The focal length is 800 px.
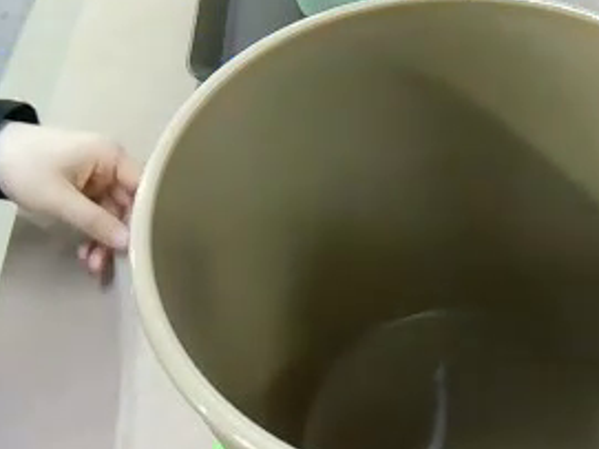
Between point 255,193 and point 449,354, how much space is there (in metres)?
0.072

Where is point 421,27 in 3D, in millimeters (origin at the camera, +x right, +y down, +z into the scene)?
(19, -31, 123)

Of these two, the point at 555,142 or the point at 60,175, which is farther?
the point at 60,175

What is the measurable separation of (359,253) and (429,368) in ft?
0.129

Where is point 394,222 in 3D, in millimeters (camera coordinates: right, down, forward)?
(18, 0, 152)

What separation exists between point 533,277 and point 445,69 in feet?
0.169

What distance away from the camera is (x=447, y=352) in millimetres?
175

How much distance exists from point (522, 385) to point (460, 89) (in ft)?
0.245

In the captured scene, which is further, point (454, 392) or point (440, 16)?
point (454, 392)

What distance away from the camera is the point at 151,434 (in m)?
0.439

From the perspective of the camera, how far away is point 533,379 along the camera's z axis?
0.554 ft

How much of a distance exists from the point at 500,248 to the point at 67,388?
0.405 m

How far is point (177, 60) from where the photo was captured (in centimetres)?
66.5

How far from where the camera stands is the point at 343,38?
0.122 m

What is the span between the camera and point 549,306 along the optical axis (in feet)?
0.519

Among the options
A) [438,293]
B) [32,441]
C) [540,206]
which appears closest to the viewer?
[540,206]

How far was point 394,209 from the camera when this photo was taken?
14.9cm

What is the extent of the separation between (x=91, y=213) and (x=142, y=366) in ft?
0.337

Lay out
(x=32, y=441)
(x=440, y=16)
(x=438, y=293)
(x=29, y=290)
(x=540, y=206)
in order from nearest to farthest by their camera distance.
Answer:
(x=440, y=16), (x=540, y=206), (x=438, y=293), (x=32, y=441), (x=29, y=290)

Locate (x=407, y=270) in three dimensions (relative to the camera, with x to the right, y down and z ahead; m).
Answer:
(0.022, 0.010, 0.162)

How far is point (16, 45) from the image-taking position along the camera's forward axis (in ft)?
8.811

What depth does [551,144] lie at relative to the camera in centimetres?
13.1

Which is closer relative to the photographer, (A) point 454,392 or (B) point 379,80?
(B) point 379,80
